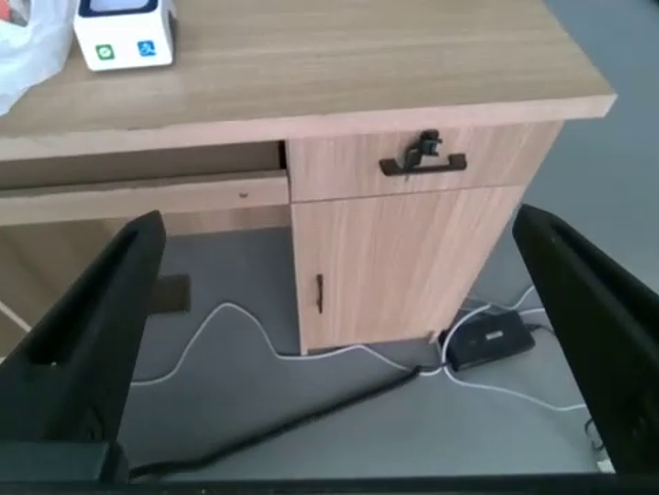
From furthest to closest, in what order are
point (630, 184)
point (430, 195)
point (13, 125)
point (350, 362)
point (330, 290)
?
point (630, 184)
point (350, 362)
point (330, 290)
point (430, 195)
point (13, 125)

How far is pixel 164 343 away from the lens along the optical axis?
1035mm

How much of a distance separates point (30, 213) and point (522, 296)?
1143mm

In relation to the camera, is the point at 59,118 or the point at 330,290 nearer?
the point at 59,118

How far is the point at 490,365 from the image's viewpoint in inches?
43.85

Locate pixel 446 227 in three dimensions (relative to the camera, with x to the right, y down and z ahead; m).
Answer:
(0.173, -0.030, 0.680)

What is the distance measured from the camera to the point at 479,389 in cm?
107.4

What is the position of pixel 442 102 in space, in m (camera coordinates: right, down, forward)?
(0.119, -0.154, 0.483)

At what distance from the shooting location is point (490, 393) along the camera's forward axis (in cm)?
107.3

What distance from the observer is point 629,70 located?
72.37 inches

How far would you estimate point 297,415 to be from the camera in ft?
3.200

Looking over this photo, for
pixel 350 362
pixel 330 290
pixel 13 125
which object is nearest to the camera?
pixel 13 125

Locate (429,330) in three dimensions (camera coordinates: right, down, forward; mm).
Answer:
(220, 186, 1025)

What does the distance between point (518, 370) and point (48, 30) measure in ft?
3.701

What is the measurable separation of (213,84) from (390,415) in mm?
813

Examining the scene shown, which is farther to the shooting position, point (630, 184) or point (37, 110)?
point (630, 184)

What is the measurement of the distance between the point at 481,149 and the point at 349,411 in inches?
27.07

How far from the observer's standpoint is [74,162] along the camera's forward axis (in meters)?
0.510

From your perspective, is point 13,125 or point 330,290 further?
point 330,290

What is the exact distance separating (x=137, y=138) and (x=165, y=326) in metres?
0.708

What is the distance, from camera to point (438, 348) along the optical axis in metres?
1.102

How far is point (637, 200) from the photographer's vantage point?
1.485 meters

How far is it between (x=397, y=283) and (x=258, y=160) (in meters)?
0.371
